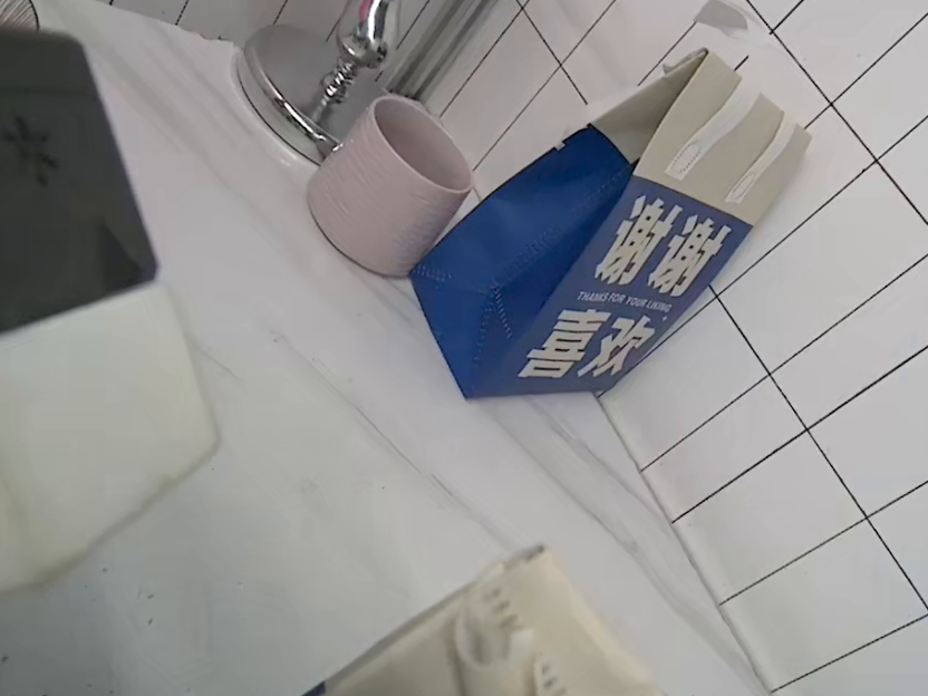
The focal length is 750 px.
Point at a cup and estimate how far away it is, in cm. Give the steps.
Position in the image: (394, 179)
Edges: (340, 251), (440, 125)
Apparent span = √((440 - 340)² + (251 - 125)²) = 161 px
Real span ≈ 12.3 cm
Distance = focal length × real span / apparent span = 750 × 12.3 / 161 = 57.3 cm
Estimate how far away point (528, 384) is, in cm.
58.5
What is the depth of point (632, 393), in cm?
70.9
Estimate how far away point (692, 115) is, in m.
0.464
